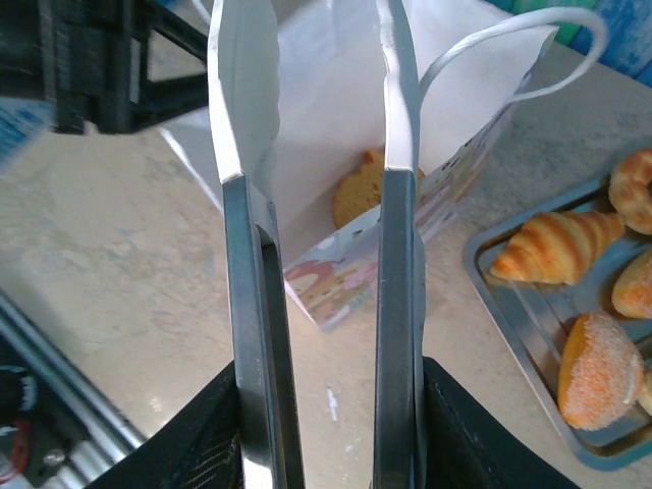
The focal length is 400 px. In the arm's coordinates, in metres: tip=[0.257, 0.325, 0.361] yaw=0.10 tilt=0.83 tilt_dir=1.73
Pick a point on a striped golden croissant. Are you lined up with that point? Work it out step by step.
Striped golden croissant: at (555, 247)
Spot straight below the gripper: (356, 382)
Error right in the picture ~ 0.208 m
Error up in the picture ~ 0.129 m
Picture right, in the arm's axes = (cos(yaw), sin(yaw)) = (cos(0.10), sin(0.10)) = (0.995, 0.100)
Picture up, in the arm's axes = (-sin(yaw), cos(yaw)) = (-0.100, 0.995)
Move = error right * picture right + error up * picture up = 0.208 * (0.995, 0.100) + 0.129 * (-0.100, 0.995) = (0.194, 0.149) m
New position = tip + move = (0.257, 0.325) + (0.194, 0.149) = (0.451, 0.474) m
Length of the move = sqrt(0.194**2 + 0.149**2) = 0.245 m
Lined up (within 0.02 m)? 0.245 >= 0.02, so no
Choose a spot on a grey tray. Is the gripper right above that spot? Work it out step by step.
Grey tray: at (535, 316)
Spot straight below the gripper: (356, 382)
Error right in the picture ~ 0.197 m
Error up in the picture ~ 0.067 m
Picture right, in the arm's axes = (cos(yaw), sin(yaw)) = (cos(0.10), sin(0.10)) = (0.995, 0.100)
Picture up, in the arm's axes = (-sin(yaw), cos(yaw)) = (-0.100, 0.995)
Move = error right * picture right + error up * picture up = 0.197 * (0.995, 0.100) + 0.067 * (-0.100, 0.995) = (0.189, 0.086) m
New position = tip + move = (0.257, 0.325) + (0.189, 0.086) = (0.446, 0.411) m
Length of the move = sqrt(0.189**2 + 0.086**2) = 0.208 m
Lined up (within 0.02 m)? 0.208 >= 0.02, so no
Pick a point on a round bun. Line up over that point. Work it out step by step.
Round bun: at (601, 372)
Spot straight below the gripper: (356, 382)
Error right in the picture ~ 0.226 m
Error up in the picture ~ 0.006 m
Picture right, in the arm's axes = (cos(yaw), sin(yaw)) = (cos(0.10), sin(0.10)) = (0.995, 0.100)
Picture up, in the arm's axes = (-sin(yaw), cos(yaw)) = (-0.100, 0.995)
Move = error right * picture right + error up * picture up = 0.226 * (0.995, 0.100) + 0.006 * (-0.100, 0.995) = (0.224, 0.029) m
New position = tip + move = (0.257, 0.325) + (0.224, 0.029) = (0.481, 0.354) m
Length of the move = sqrt(0.224**2 + 0.029**2) = 0.226 m
Lined up before moving (within 0.02 m)? 0.226 >= 0.02, so no
